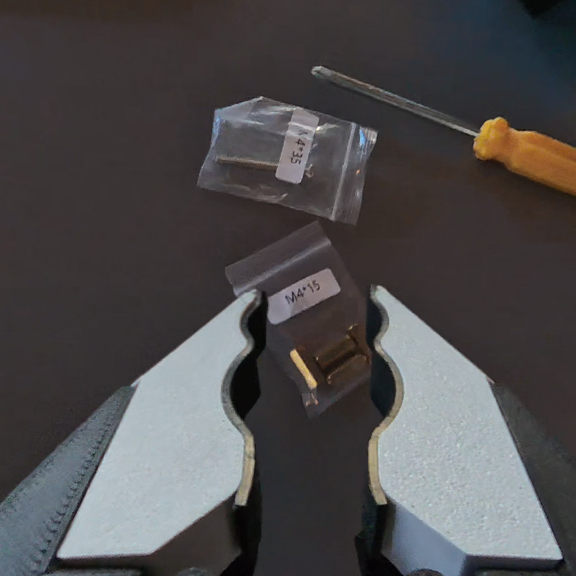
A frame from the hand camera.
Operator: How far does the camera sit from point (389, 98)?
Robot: 192 mm.
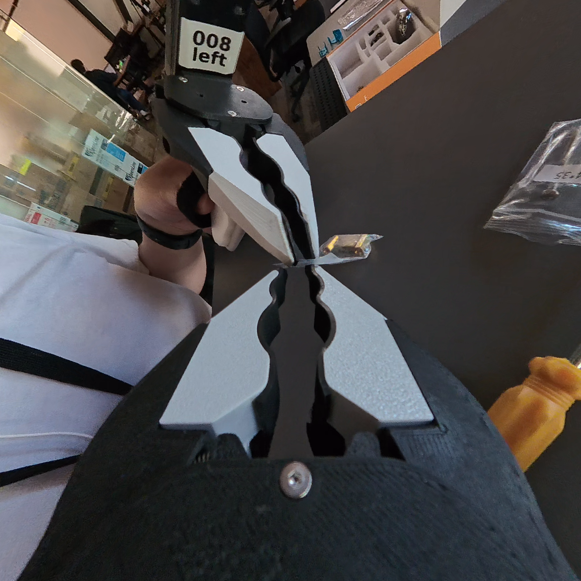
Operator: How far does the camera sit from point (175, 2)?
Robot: 156 mm.
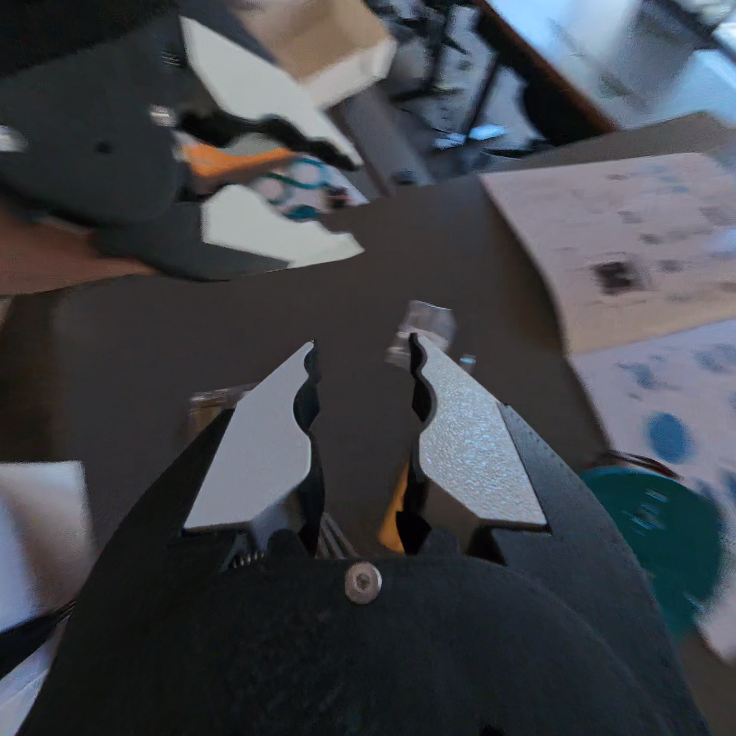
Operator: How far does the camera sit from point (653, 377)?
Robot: 255 mm.
